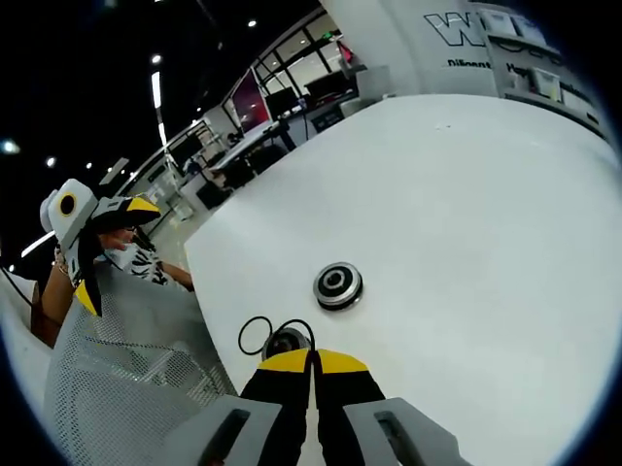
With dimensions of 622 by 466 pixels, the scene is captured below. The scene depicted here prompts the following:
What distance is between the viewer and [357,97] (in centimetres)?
176.8

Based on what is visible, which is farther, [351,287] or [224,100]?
[224,100]

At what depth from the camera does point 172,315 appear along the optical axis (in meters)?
0.232

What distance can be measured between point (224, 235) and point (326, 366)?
1.231 ft

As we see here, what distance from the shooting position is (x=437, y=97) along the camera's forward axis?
594 mm

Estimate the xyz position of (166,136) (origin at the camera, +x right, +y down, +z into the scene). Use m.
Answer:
(-3.793, -2.888, 3.728)

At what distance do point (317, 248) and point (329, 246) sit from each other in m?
0.016

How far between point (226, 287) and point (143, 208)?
157mm

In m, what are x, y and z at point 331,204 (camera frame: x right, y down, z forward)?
(0.027, -0.063, 0.296)

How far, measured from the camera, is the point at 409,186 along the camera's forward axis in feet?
0.810

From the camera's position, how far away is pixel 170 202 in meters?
4.326

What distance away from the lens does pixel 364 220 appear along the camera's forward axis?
23.8cm

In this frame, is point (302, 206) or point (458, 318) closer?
point (458, 318)

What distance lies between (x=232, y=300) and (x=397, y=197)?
248mm

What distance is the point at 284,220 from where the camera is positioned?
0.323 meters

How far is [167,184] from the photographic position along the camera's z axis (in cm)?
416.7

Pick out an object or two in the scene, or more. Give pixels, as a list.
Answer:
- thin rubber ring [291,323]
- loose ring [242,337]

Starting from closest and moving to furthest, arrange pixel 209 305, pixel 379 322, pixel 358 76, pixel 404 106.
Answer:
1. pixel 379 322
2. pixel 209 305
3. pixel 404 106
4. pixel 358 76
